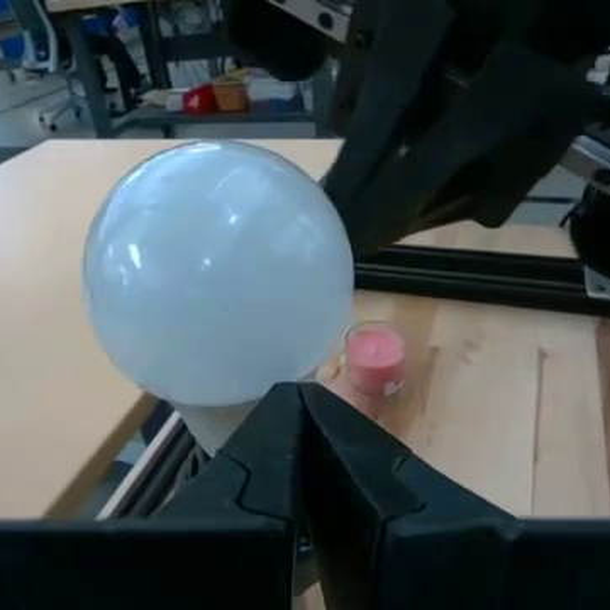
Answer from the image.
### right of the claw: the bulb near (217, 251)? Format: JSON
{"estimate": false}

